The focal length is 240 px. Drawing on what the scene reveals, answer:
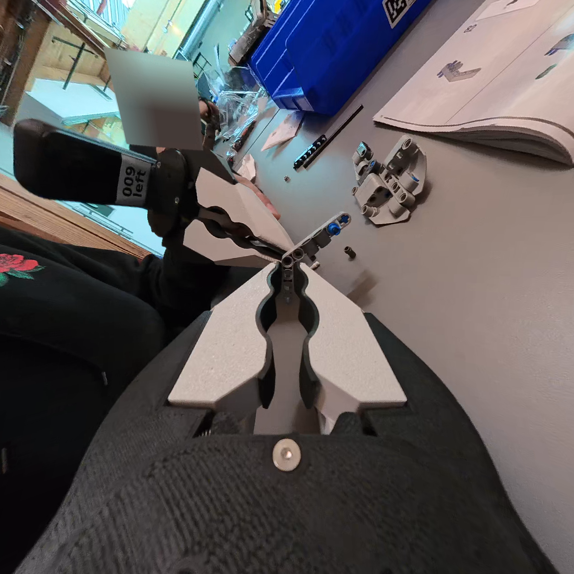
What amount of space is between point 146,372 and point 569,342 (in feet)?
0.478

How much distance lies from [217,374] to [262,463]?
2.9 cm

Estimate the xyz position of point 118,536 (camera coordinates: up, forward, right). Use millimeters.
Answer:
(-41, 40, -28)

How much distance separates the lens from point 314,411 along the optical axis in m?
0.148

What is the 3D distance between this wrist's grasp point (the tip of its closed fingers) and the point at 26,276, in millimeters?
288

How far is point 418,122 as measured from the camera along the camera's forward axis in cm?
20.1

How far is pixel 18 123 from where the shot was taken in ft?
0.453

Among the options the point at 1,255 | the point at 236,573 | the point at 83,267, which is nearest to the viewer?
the point at 236,573

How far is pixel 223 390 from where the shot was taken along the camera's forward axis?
6.6 cm

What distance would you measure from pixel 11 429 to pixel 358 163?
1.126 feet

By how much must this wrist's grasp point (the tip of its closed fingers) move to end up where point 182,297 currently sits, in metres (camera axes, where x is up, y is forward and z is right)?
(-0.030, 0.199, -0.153)

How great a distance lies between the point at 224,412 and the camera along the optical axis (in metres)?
0.060

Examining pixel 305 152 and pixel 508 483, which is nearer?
pixel 508 483

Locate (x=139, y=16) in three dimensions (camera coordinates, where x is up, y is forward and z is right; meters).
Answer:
(4.918, 4.375, -2.680)

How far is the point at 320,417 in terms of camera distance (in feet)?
0.462

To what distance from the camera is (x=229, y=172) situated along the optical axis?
6.61 inches

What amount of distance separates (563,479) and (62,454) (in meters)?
0.286

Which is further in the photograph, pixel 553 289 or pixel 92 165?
pixel 92 165

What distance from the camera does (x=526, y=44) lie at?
0.160 metres

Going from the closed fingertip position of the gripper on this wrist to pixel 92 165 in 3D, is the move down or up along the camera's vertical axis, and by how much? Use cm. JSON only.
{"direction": "up", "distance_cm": 7.0}

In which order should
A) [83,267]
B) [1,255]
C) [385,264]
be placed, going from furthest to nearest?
[83,267] → [1,255] → [385,264]

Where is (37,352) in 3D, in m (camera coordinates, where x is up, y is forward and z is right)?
(-0.058, 0.211, -0.219)

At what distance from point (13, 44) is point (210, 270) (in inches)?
231.21

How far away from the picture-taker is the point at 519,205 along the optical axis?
12.1cm

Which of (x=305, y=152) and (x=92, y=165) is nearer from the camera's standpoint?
(x=92, y=165)

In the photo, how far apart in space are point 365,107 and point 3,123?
6.070m

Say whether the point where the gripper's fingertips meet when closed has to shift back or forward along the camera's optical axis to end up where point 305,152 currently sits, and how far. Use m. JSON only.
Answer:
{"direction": "forward", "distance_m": 0.182}
